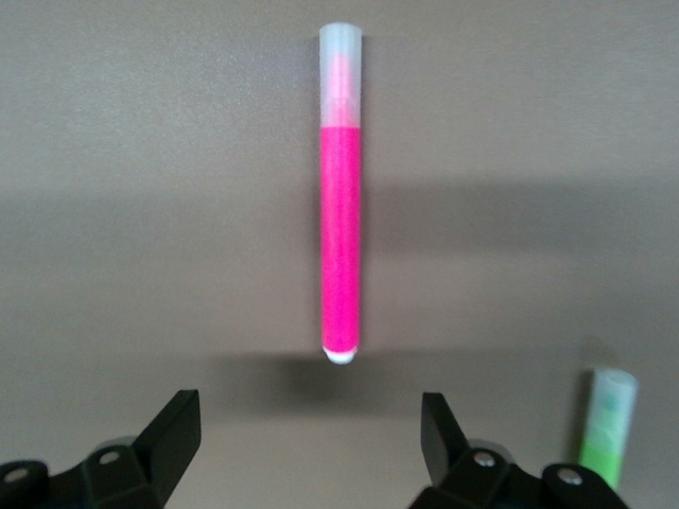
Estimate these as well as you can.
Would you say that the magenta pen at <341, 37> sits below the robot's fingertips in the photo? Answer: no
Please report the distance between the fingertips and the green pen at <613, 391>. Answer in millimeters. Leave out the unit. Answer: 133
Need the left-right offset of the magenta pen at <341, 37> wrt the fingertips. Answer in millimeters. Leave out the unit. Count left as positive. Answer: -10
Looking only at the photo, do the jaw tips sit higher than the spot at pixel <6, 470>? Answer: yes
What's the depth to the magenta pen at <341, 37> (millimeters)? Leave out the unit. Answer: 148
